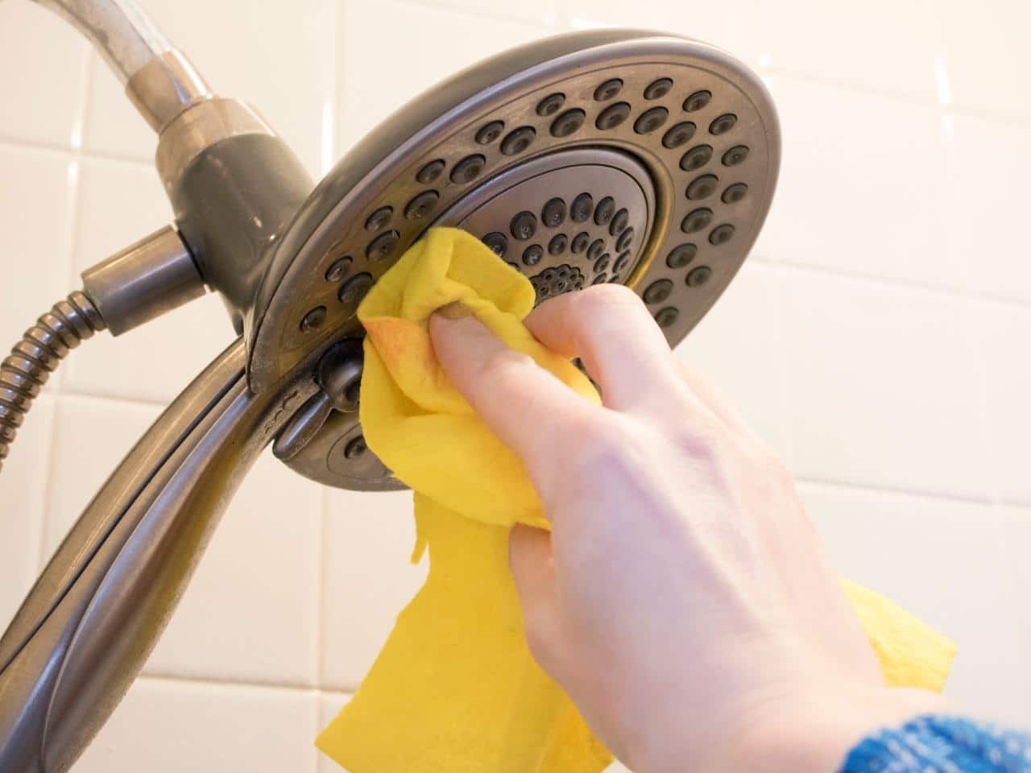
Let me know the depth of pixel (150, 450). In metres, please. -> 0.558
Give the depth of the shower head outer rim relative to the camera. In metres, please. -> 0.494
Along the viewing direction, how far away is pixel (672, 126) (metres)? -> 0.550
